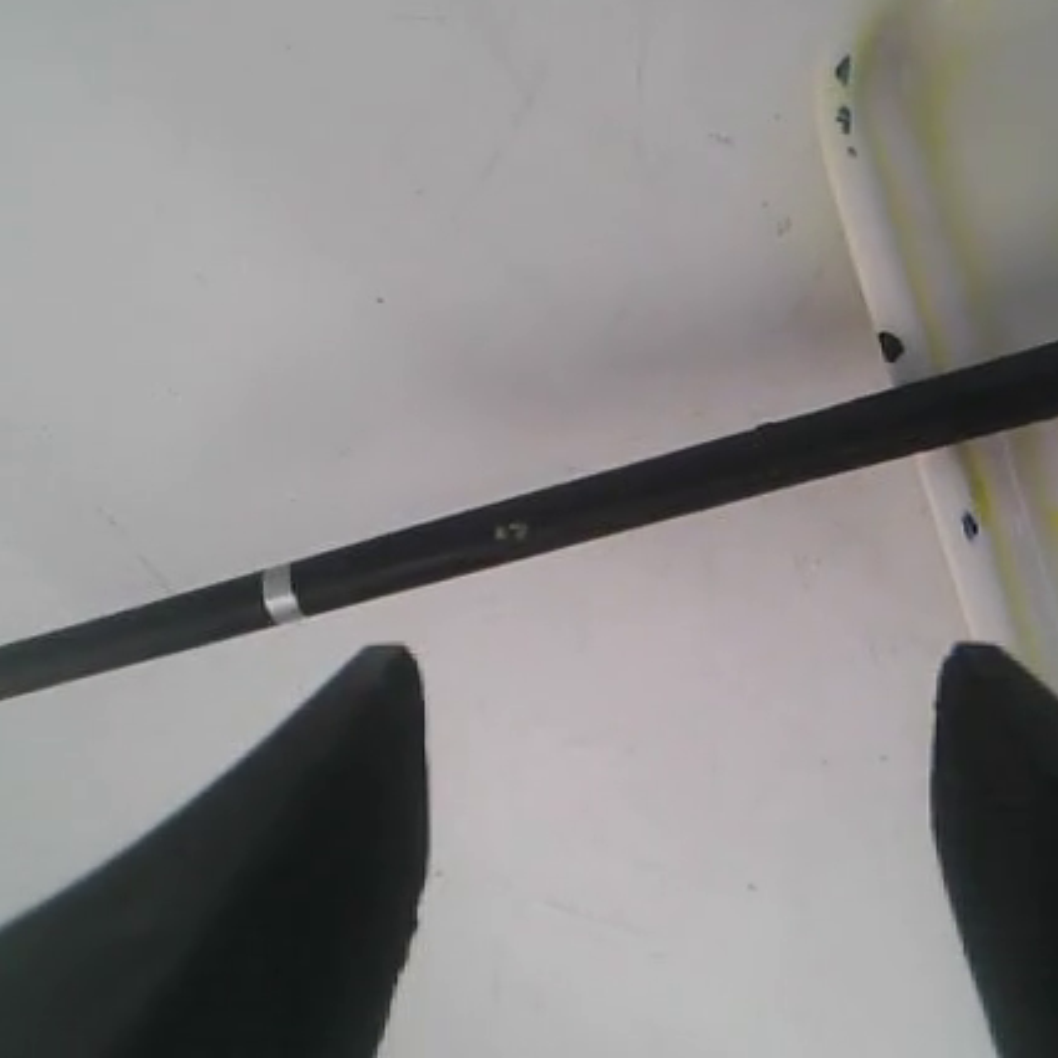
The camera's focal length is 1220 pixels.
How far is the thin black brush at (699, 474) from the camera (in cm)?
19.7
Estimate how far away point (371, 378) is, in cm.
22.7
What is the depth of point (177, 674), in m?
0.228
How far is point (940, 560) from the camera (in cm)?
22.2
